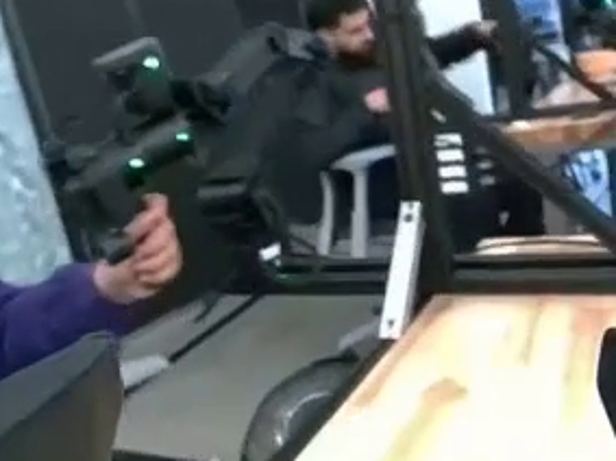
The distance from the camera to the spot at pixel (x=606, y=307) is 66.4 cm.
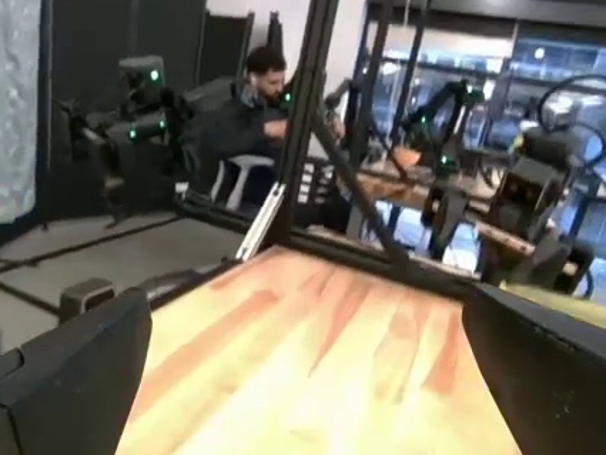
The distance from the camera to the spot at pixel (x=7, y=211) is 243.8 cm.
